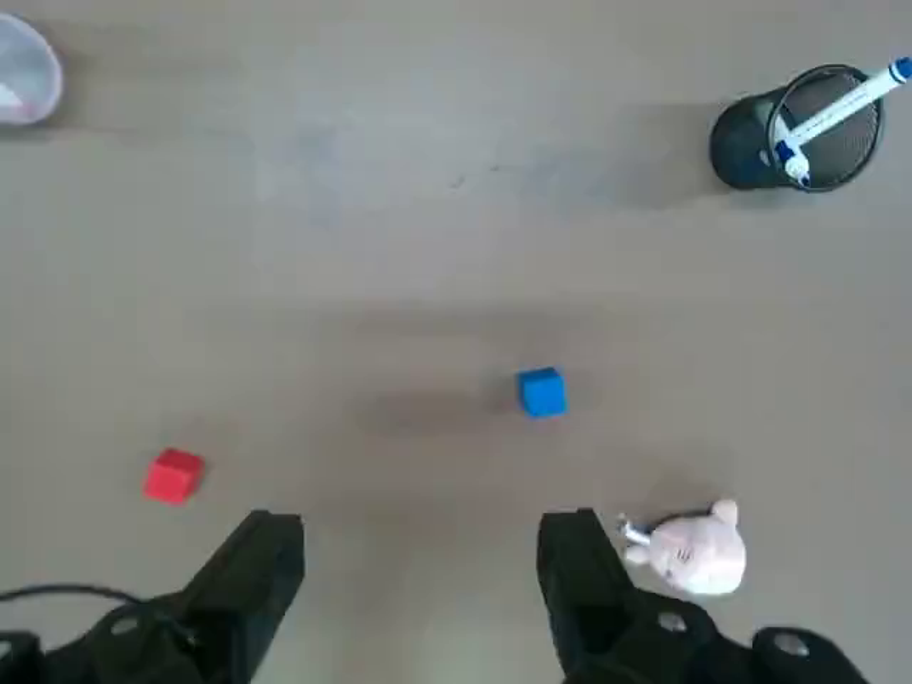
A guess about which side of the blue magnetic block at 543,398 the red block at 175,473 is on turned out incorrect. Which side was guessed, left or right?
right
Is the pixel column number of the red block at 175,473 higher than that of the image's centre column?
no
